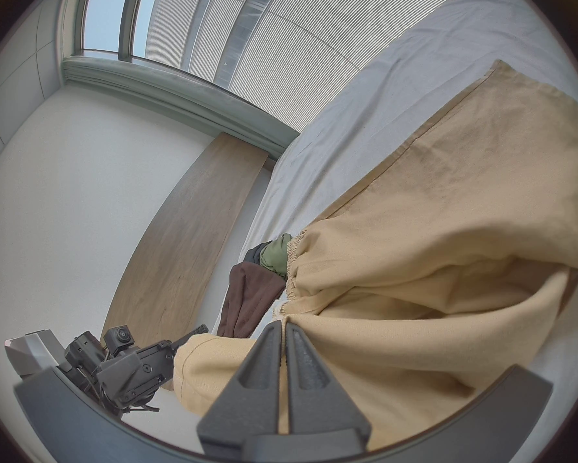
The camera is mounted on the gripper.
Along the camera's viewing axis, point (296, 157) is 74.6 cm out.
The distance between the camera and point (323, 210) comes out to 33.1 cm.
From point (323, 210) to point (302, 180) it is 21.9 cm.
Point (192, 99) lies at a distance from point (189, 186) of about 60.2 cm.
Between point (132, 197) and point (192, 99), the lens is nearest to point (132, 197).
Of point (302, 180) and point (384, 118), the one in front from the camera's view is point (384, 118).
